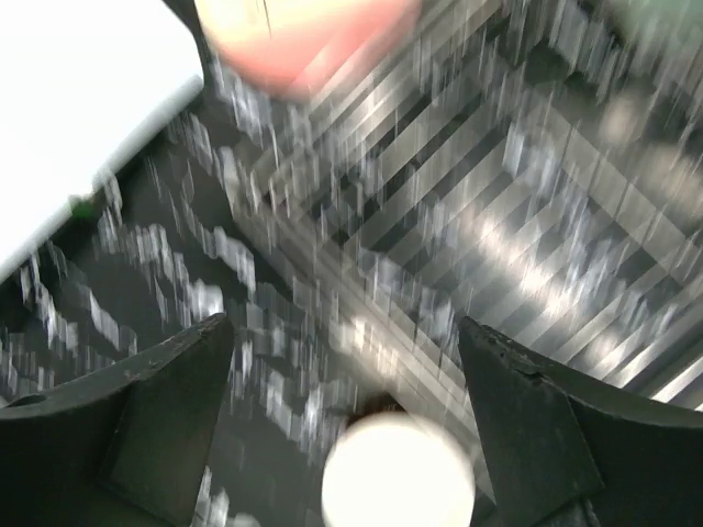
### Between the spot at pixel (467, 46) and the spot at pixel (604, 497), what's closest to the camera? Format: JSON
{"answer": "spot at pixel (604, 497)"}

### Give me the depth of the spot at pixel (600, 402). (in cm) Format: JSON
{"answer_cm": 7.6}

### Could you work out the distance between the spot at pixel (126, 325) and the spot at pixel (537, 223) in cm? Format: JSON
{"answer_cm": 39.4}

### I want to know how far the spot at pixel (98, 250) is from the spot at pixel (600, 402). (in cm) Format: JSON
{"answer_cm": 45.1}

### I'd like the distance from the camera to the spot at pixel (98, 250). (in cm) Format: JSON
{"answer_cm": 41.6}

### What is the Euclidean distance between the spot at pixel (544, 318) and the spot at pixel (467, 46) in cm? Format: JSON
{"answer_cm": 24.7}

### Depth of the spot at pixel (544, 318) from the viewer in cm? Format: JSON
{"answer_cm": 37.0}

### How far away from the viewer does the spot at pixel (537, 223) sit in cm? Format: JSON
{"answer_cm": 36.9}

